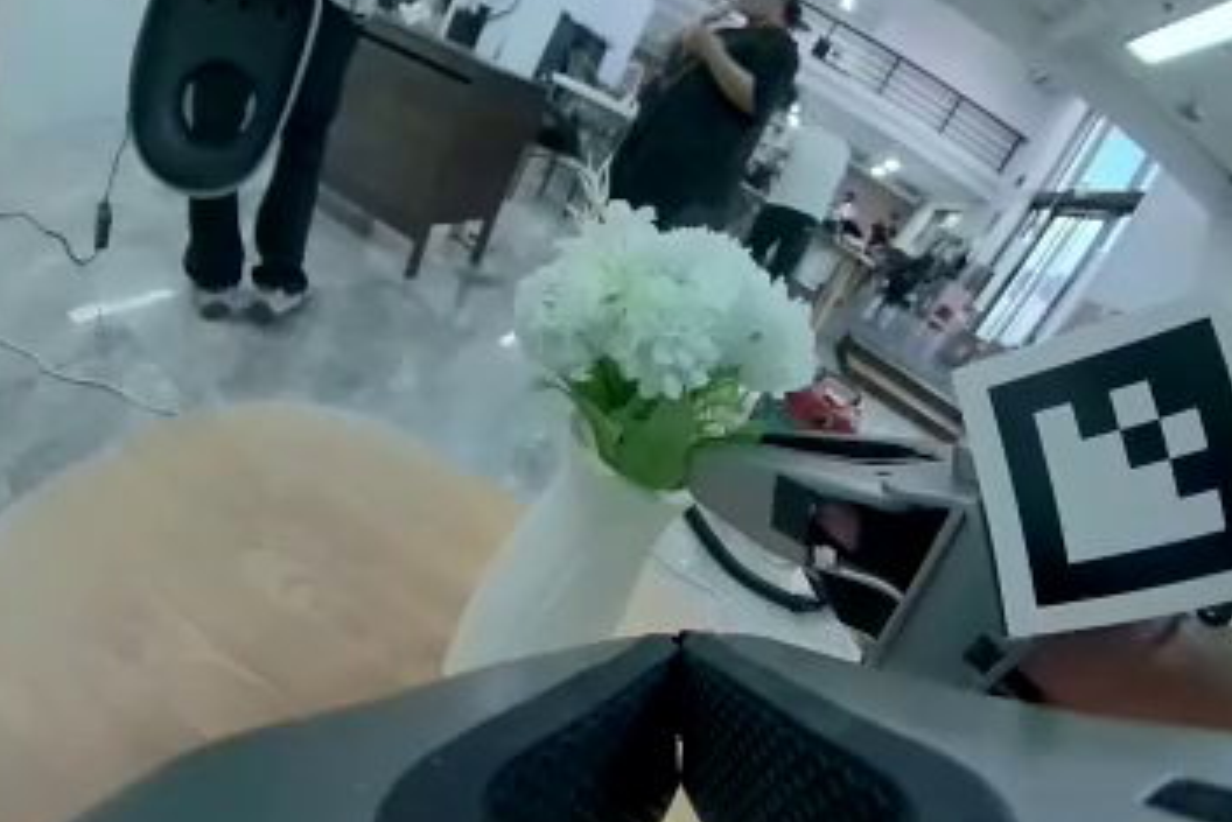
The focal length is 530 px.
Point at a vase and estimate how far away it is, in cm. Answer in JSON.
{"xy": [561, 585], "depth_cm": 26.2}
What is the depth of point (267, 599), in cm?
30.2
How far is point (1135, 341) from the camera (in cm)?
9.2
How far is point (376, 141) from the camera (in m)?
1.574
